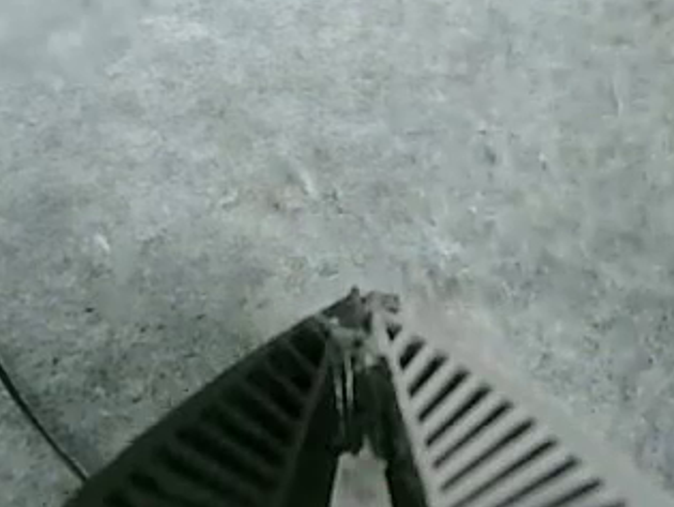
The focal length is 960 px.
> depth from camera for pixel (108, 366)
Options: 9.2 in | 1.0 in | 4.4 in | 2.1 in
9.2 in
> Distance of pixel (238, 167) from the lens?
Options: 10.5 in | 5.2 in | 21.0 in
10.5 in
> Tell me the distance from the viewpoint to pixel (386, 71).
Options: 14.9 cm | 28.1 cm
28.1 cm
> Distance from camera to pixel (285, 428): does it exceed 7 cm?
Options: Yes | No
Yes
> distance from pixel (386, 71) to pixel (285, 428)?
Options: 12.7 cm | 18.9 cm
18.9 cm
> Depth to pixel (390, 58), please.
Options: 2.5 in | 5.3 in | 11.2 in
11.2 in
